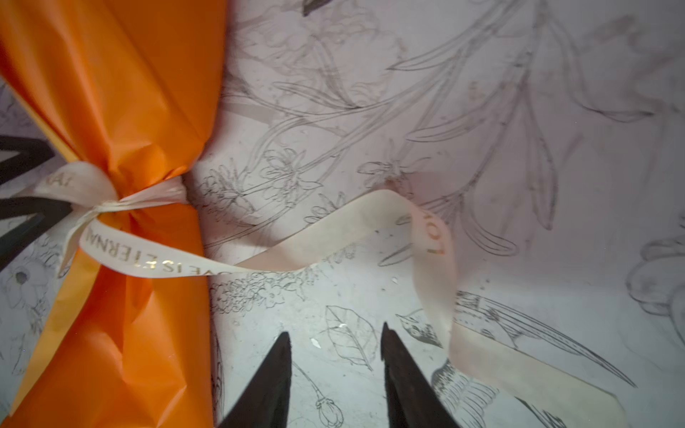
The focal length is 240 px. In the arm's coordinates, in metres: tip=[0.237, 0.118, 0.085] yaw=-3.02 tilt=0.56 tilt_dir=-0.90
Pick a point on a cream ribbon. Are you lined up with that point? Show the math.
Cream ribbon: pixel (557, 393)
Spot straight below the gripper: (368, 285)
Gap right in the picture ≈ 0.109 m
Gap up in the picture ≈ -0.050 m
Picture right, in the arm's axes = (cos(yaw), sin(yaw)) = (cos(-3.02), sin(-3.02)) = (-0.993, -0.121)
Picture up, in the arm's axes = (-sin(yaw), cos(yaw)) = (0.121, -0.993)
Move = gap right × picture right + gap up × picture up = 0.109 × (-0.993, -0.121) + (-0.050) × (0.121, -0.993) = (-0.114, 0.036) m
New position = tip + move = (0.237, 0.118) + (-0.114, 0.036) = (0.123, 0.154) m
Length of the move = √((-0.114)² + 0.036²) = 0.120 m
Lined up (within 0.02 m)? 0.120 ≥ 0.02, so no
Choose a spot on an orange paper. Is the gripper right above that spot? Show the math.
Orange paper: pixel (112, 69)
Spot straight below the gripper: (368, 285)
Gap right in the picture ≈ -0.126 m
Gap up in the picture ≈ 0.122 m
Picture right, in the arm's axes = (cos(yaw), sin(yaw)) = (cos(-3.02), sin(-3.02)) = (-0.993, -0.121)
Picture up, in the arm's axes = (-sin(yaw), cos(yaw)) = (0.121, -0.993)
Move = gap right × picture right + gap up × picture up = -0.126 × (-0.993, -0.121) + 0.122 × (0.121, -0.993) = (0.140, -0.106) m
New position = tip + move = (0.237, 0.118) + (0.140, -0.106) = (0.377, 0.012) m
Length of the move = √(0.140² + (-0.106)²) = 0.176 m
Lined up (within 0.02 m)? 0.176 ≥ 0.02, so no
